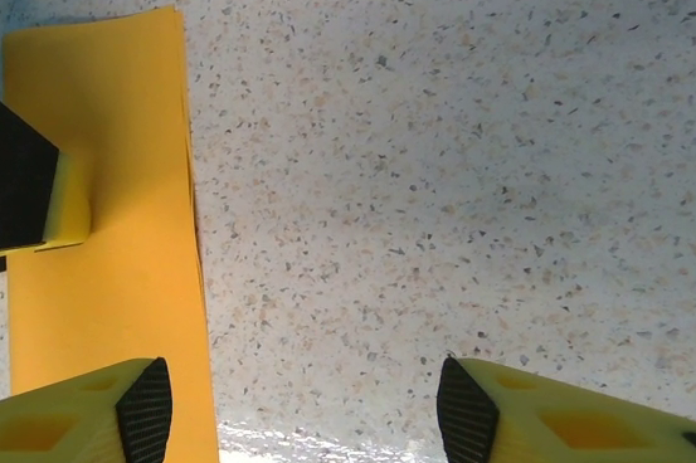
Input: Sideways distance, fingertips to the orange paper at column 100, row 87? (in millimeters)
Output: Left: 94mm.
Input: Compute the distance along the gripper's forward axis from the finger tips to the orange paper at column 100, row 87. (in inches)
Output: Approximately 6.3in.
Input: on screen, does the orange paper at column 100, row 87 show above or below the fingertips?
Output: Above.
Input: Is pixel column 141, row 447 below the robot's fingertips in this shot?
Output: Yes.
